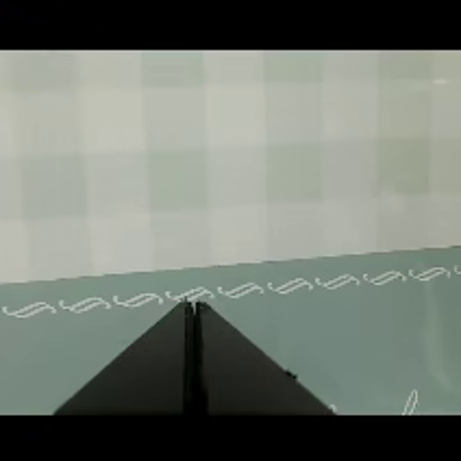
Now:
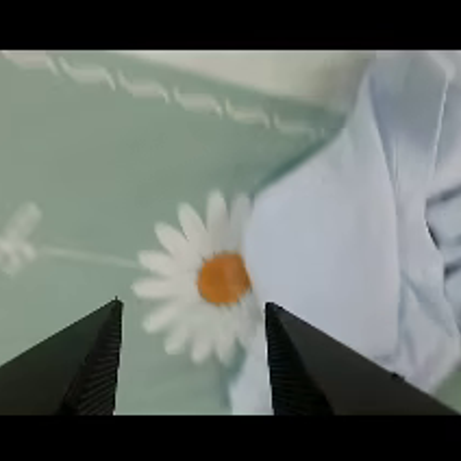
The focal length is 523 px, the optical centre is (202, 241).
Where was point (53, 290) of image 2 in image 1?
out of view
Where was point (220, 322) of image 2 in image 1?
out of view
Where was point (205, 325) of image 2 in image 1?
out of view
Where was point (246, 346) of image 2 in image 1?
out of view
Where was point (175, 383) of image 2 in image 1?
out of view
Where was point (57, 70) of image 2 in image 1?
out of view
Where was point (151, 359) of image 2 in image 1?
out of view
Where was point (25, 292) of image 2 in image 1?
out of view
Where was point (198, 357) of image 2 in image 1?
out of view
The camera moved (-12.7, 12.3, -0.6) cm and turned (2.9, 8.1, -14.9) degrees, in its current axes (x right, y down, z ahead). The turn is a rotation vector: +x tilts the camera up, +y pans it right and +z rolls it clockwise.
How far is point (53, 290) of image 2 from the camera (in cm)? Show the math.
In image 1: out of view, so can't triangulate
Depth by eye ~ 32.3 cm
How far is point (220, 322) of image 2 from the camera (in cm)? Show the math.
In image 1: out of view, so can't triangulate
Depth by eye ~ 35.5 cm
